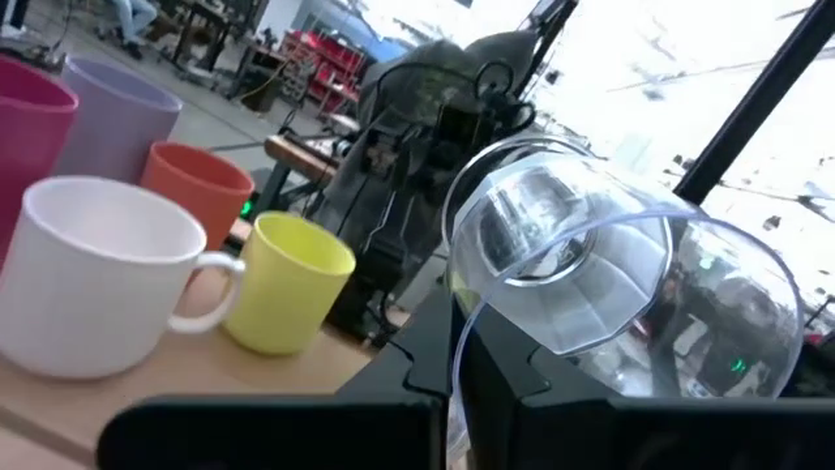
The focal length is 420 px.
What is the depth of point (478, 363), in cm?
8.0
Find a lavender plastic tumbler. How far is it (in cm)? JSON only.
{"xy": [128, 110], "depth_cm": 29.6}
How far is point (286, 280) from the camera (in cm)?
30.9
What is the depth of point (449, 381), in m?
0.06
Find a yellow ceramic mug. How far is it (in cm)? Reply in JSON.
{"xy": [300, 272], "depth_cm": 30.8}
